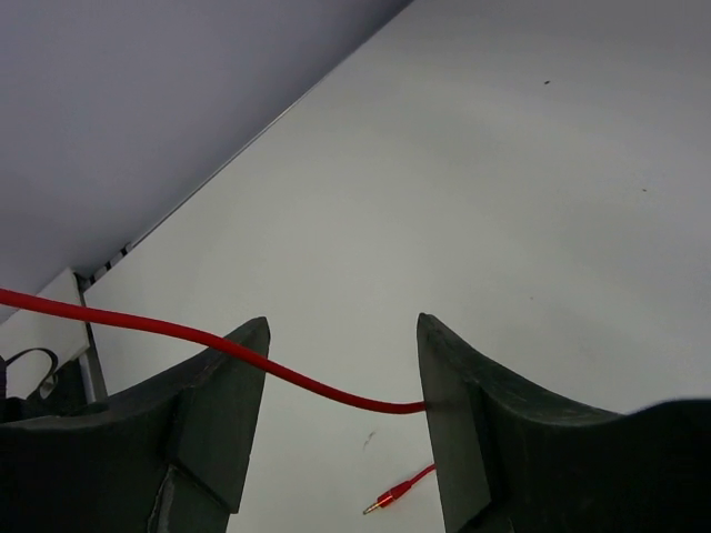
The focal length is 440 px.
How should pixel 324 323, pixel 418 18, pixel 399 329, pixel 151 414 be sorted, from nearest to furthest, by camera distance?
pixel 151 414
pixel 399 329
pixel 324 323
pixel 418 18

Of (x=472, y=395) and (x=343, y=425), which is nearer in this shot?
(x=472, y=395)

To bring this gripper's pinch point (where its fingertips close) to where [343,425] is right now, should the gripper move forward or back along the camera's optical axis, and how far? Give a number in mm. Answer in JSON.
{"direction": "forward", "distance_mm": 168}

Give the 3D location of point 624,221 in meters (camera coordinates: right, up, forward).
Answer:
(0.190, 0.034, 0.309)

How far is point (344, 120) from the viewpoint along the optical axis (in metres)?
0.54

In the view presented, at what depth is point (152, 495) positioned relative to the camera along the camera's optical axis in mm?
67

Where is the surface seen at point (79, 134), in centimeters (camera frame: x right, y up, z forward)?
(-34.8, 16.9, 54.3)

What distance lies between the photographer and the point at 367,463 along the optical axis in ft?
0.97

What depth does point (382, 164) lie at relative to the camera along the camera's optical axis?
46.0 cm

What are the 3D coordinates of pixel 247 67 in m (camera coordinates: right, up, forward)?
(-0.153, 0.281, 0.605)

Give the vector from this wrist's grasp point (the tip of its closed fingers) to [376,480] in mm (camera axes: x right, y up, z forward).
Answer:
(17, -119, 137)

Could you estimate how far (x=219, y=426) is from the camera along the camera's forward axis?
97 mm

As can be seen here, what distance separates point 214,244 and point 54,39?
0.29 meters

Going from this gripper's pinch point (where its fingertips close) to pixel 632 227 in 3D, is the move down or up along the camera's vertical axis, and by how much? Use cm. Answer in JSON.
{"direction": "up", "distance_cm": 4.9}

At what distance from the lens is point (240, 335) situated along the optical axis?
0.404 feet

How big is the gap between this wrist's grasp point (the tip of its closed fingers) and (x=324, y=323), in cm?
23.1

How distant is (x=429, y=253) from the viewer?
14.55 inches

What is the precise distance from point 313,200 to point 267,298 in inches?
4.77

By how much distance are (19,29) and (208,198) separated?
25.8cm

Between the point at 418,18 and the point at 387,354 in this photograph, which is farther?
the point at 418,18

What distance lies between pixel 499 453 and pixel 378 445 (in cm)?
25.2

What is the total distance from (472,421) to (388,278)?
0.971 ft

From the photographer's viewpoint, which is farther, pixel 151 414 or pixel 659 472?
pixel 151 414

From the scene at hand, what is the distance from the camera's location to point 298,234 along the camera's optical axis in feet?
1.50

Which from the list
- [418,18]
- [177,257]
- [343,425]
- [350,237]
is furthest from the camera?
[418,18]

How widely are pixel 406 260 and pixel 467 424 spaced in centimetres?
29.7

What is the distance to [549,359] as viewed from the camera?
28.1 centimetres
